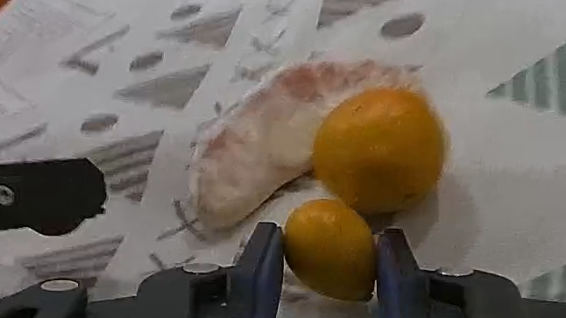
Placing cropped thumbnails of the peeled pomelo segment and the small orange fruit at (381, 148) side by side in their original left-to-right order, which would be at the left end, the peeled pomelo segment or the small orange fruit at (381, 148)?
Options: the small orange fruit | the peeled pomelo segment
the peeled pomelo segment
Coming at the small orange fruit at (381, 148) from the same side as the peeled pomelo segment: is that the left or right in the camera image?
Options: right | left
left
